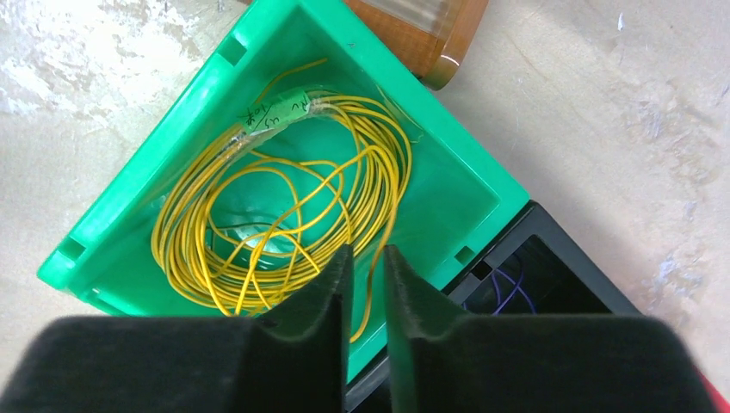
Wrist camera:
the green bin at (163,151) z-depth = 12.4 cm.
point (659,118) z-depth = 23.0 cm.
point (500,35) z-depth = 20.4 cm.
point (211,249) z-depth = 19.6 cm.
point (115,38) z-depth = 18.1 cm.
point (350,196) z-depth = 21.2 cm.
